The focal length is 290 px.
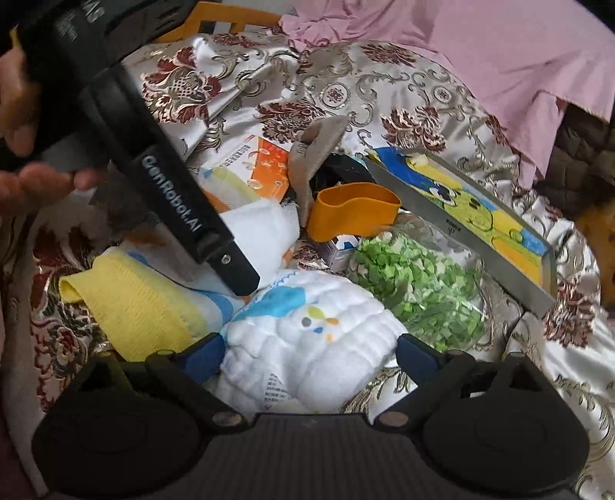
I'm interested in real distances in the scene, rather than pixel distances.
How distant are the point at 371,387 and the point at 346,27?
112.1 centimetres

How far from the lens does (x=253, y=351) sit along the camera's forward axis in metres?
0.129

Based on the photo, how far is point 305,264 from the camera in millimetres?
251

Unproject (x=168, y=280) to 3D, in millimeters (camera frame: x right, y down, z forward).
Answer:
(-76, 7, 139)

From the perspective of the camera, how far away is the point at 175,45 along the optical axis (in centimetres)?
29.8

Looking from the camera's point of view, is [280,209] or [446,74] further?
[446,74]

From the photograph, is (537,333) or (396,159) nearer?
(537,333)

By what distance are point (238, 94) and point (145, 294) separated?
348mm

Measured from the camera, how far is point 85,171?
89 millimetres

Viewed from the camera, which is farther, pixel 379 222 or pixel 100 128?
pixel 379 222

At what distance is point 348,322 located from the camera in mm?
144

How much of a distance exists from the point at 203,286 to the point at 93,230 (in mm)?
98

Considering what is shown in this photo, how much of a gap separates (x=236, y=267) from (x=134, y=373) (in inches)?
2.61

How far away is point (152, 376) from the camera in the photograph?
0.072 metres

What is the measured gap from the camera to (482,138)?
542 millimetres

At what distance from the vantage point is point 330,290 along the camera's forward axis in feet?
0.560

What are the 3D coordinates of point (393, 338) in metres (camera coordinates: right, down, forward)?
(0.045, 0.039, 0.149)
